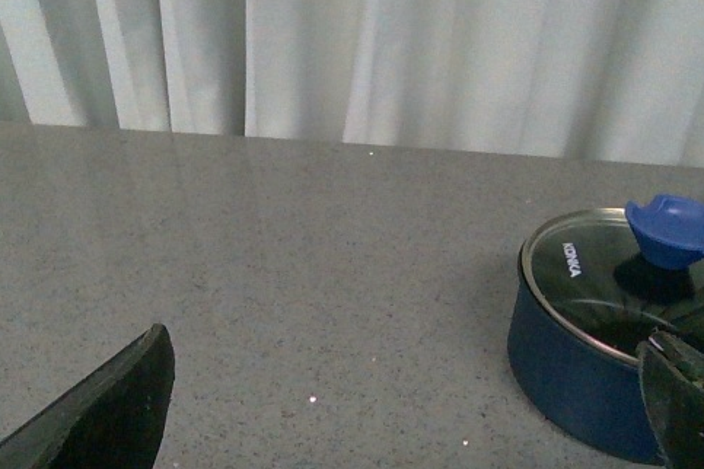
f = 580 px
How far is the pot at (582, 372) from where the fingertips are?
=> 279 mm
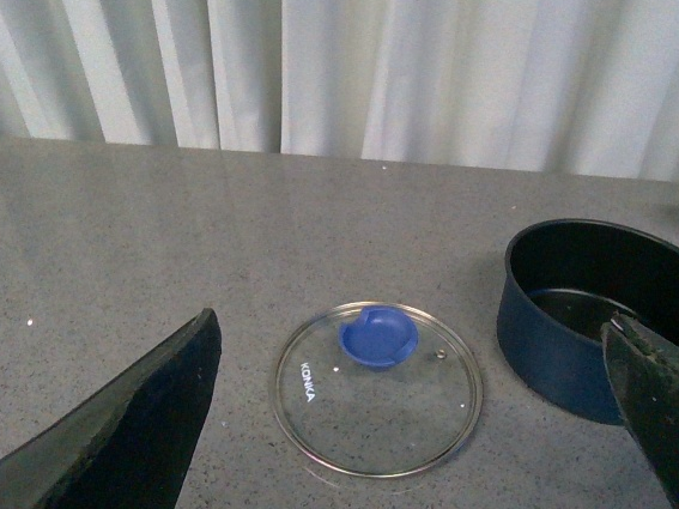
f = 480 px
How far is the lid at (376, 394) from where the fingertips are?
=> 294 mm
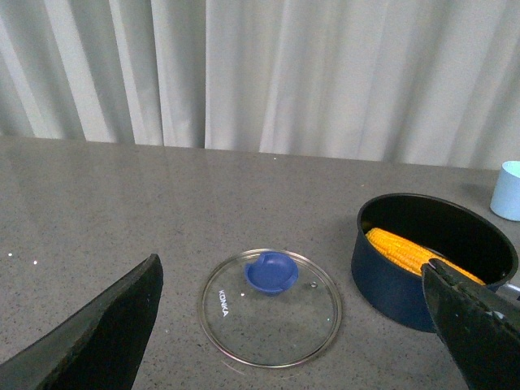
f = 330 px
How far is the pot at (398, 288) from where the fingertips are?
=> 288 mm
